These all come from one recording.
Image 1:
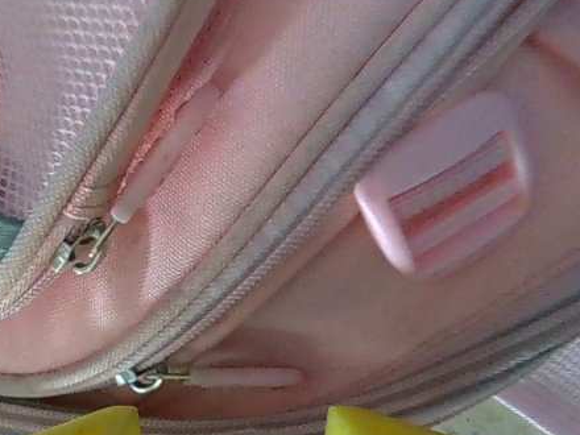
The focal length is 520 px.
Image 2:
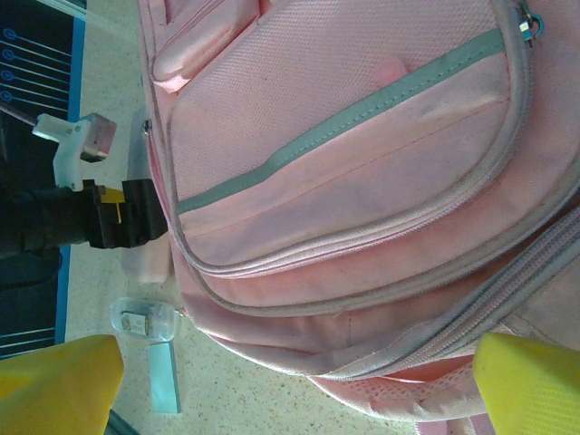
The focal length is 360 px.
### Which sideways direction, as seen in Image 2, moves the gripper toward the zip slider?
right

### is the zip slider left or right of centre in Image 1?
left

